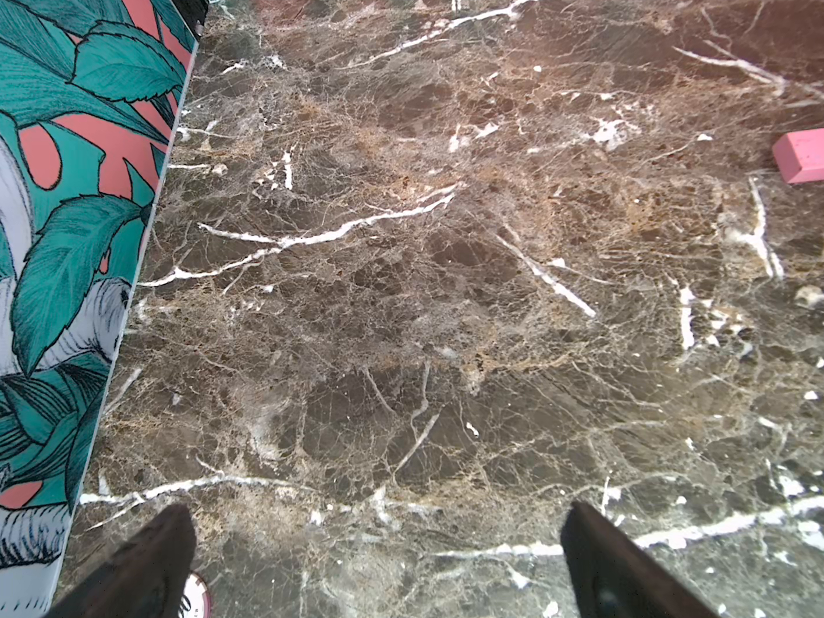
<question>Tell me the sideways offset of the poker chip relative to the end effector.</question>
<answer>It's 11.5 centimeters left.</answer>
<question>Using the camera on my hand, how far up or down is the poker chip from where I point?</question>
<answer>Just 18.8 centimeters down.</answer>
<question>Tell me the along-axis distance from the gripper's tips to the poker chip.</question>
<answer>7.5 centimeters from the fingertips.</answer>
